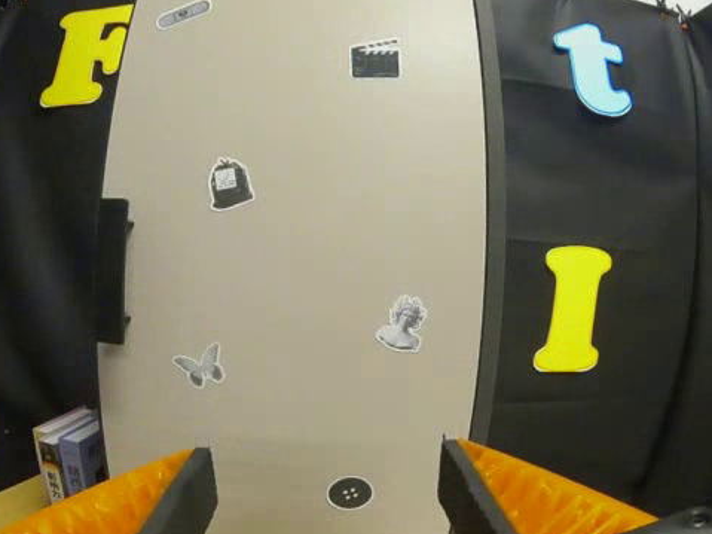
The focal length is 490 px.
Q: How far does the camera sit from the surface at 546,339?
A: 0.949 m
Q: How far does the cabinet door at 299,253 lie from the point of view of this shot?
A: 0.408 m
Q: How far does the camera sit from the surface at 592,109?
A: 0.928 m
